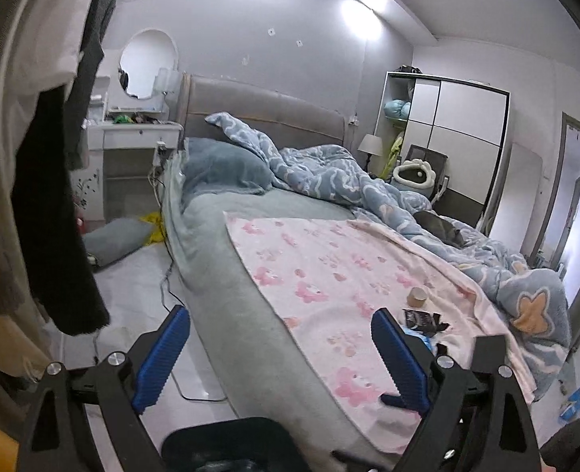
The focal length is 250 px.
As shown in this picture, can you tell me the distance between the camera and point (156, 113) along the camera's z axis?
1.326 m

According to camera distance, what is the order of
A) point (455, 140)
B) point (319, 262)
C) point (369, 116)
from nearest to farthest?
point (319, 262)
point (455, 140)
point (369, 116)

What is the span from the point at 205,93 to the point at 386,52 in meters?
2.262

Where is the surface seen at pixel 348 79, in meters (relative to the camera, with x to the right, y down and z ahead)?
(0.606, -1.585, 2.097)

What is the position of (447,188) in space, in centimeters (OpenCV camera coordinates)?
(151.0, -45.8, 197.5)

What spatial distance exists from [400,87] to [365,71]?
52.5 centimetres

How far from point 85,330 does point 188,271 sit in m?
0.432

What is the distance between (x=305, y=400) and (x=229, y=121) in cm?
137.3

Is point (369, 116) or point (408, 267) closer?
point (408, 267)

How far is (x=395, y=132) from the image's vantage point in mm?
2700

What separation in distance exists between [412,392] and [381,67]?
124.25 inches

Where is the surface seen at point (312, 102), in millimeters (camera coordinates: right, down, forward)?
(214, -1211, 2006)

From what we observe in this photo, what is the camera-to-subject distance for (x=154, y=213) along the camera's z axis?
1443 millimetres

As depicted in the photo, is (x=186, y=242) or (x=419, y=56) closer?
(x=186, y=242)

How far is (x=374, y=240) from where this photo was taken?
0.755 metres

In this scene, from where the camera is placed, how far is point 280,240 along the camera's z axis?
2.036ft

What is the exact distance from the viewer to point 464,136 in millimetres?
1758

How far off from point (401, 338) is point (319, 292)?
36.9 cm

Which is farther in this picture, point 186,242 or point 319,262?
point 186,242

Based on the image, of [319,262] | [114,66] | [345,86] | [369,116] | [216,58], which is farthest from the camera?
[369,116]

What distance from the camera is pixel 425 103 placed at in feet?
6.705

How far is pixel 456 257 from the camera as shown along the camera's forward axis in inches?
22.95

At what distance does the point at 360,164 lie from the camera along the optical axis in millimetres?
2555
